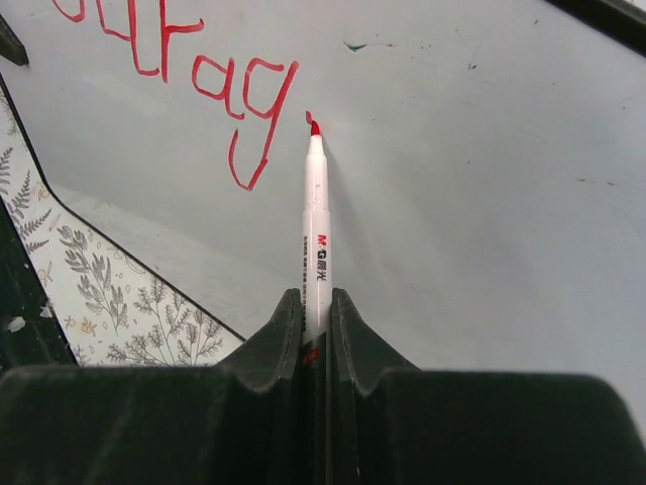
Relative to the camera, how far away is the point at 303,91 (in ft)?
0.443

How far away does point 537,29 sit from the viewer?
3.63 inches

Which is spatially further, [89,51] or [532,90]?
[89,51]

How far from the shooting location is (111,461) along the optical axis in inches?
1.09

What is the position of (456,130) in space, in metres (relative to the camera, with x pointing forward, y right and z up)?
(0.117, 0.039, 0.034)

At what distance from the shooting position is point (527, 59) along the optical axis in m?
0.097

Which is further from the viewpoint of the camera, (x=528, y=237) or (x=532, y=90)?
(x=528, y=237)

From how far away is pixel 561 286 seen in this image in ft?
0.434

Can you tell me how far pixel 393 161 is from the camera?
5.29 inches

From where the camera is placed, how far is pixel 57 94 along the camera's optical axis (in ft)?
0.741

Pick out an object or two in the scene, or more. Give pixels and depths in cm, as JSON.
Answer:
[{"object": "slim red marker", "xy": [317, 227], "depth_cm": 12.9}, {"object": "red lettering", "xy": [202, 71], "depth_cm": 15.4}, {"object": "nib", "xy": [314, 128], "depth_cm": 14.2}]

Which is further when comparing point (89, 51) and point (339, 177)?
point (89, 51)

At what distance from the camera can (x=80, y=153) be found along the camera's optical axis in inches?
10.26

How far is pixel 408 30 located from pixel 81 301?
0.351 m

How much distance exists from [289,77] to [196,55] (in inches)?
1.70

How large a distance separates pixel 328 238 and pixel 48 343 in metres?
0.337

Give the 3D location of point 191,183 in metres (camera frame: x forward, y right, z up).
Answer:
(0.212, -0.071, 0.034)

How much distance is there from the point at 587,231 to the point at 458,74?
6.0 centimetres
